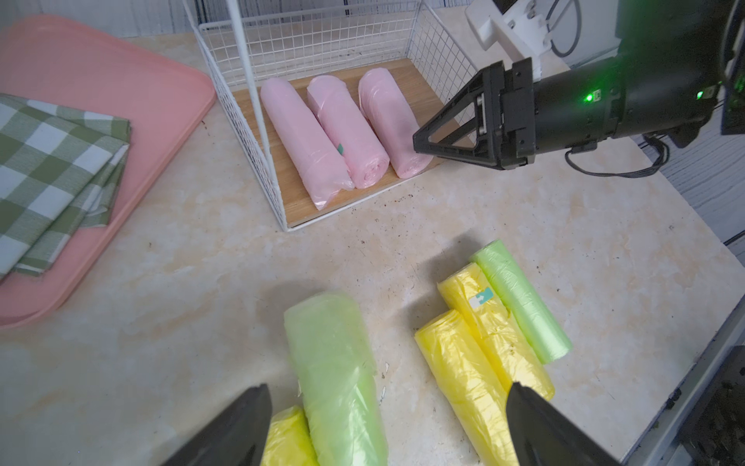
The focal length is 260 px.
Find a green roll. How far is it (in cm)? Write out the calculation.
Position in the image: (544, 334)
Opposite edges: (509, 311), (536, 292)
Size in the image = sqrt((536 - 509)^2 + (311 - 292)^2) = 33 px
Real size: about 3.5 cm
Depth = focal length * real size / size in the image = 260 * 3.5 / 33 = 27.6 cm
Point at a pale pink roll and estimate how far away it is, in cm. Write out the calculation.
Position in the image: (384, 105)
Opposite edges: (365, 73), (420, 171)
Size in the image = sqrt((420 - 365)^2 + (171 - 73)^2) = 112 px
Real size: about 13.1 cm
Depth = focal length * real size / size in the image = 260 * 13.1 / 112 = 30.4 cm
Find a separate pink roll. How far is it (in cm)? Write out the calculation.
Position in the image: (345, 125)
Opposite edges: (317, 76), (377, 181)
Size in the image = sqrt((377 - 317)^2 + (181 - 76)^2) = 121 px
Real size: about 13.2 cm
Depth = focal length * real size / size in the image = 260 * 13.2 / 121 = 28.4 cm
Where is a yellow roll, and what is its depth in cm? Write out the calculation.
Position in the image: (466, 292)
Opposite edges: (482, 349), (518, 325)
Size in the image = sqrt((518 - 482)^2 + (349 - 325)^2) = 43 px
Real size: about 4.4 cm
Depth = focal length * real size / size in the image = 260 * 4.4 / 43 = 26.6 cm
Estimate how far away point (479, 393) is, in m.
0.23
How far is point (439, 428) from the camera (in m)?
0.25
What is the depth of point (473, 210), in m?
0.35
